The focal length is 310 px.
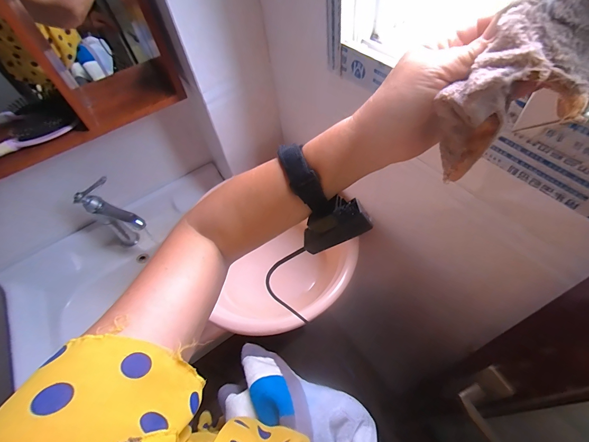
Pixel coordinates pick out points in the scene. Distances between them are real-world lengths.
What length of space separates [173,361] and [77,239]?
0.792 meters

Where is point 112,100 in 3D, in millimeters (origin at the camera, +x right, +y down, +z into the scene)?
(-394, -261, 664)

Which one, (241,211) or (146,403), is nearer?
(146,403)

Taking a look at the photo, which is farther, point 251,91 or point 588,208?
point 251,91

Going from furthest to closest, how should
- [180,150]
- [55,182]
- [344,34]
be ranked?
1. [180,150]
2. [55,182]
3. [344,34]

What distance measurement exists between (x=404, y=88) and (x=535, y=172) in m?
0.185

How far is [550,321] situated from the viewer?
287 mm

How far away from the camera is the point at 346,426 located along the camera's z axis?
0.386 m

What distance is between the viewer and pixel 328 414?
38.7cm

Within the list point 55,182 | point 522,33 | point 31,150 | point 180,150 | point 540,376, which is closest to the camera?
point 522,33

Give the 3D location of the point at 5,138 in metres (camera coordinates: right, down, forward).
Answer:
(-0.563, -0.160, 0.595)

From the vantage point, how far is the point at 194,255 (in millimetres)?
303

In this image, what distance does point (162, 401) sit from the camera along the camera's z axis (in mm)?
209

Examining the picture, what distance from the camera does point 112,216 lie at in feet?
2.538

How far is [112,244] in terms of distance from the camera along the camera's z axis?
0.882 metres

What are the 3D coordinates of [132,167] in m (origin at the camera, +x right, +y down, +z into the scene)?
(-0.412, -0.136, 0.781)

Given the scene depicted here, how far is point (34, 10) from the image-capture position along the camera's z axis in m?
0.778

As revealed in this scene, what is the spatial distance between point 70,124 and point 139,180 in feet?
0.789

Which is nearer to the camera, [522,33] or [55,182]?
[522,33]

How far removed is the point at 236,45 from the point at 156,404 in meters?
0.597

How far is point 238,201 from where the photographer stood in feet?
1.002

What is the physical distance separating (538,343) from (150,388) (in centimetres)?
36.1

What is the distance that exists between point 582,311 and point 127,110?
77.5 cm
